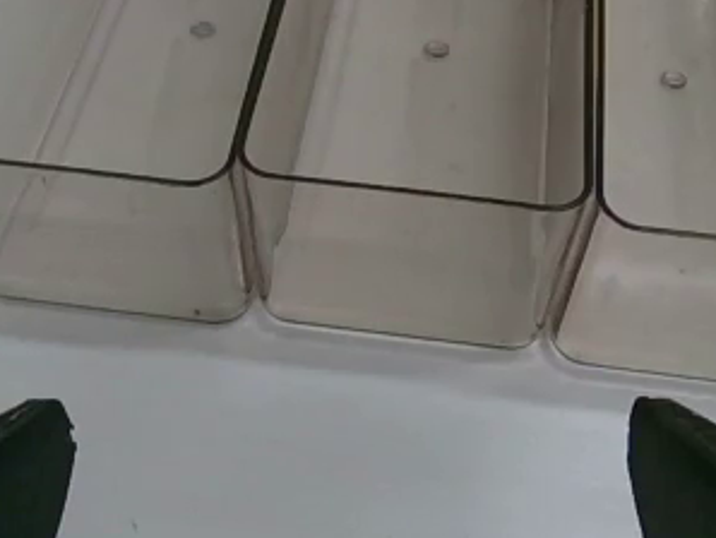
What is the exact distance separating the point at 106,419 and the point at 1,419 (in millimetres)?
107

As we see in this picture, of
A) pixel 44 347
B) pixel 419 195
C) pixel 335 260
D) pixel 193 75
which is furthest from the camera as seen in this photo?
pixel 193 75

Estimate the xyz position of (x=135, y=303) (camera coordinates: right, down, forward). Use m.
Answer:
(-0.059, 0.009, 0.250)

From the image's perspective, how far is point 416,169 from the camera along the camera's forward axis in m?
0.284

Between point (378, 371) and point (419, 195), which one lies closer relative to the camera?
point (419, 195)

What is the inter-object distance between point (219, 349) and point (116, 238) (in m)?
0.043

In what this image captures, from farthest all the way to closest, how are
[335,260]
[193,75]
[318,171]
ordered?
[193,75]
[318,171]
[335,260]

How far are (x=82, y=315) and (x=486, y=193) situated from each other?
120mm

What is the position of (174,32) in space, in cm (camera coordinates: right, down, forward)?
(-6.1, -7.8, 31.8)

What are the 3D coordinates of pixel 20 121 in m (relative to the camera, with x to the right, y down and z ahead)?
(-0.095, -0.041, 0.269)

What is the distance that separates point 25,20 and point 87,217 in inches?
3.07

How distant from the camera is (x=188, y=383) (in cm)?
24.3

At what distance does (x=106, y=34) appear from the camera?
316 millimetres

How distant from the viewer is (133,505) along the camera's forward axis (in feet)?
0.737

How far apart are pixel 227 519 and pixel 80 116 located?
0.140 meters

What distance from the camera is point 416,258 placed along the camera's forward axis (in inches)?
8.72

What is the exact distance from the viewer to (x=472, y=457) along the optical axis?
9.14 inches

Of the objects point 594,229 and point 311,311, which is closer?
point 594,229

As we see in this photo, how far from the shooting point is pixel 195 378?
0.802ft

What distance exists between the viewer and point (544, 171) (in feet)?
0.924

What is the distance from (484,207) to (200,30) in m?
0.158

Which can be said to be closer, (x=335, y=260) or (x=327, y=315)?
(x=335, y=260)

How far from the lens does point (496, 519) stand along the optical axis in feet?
0.731
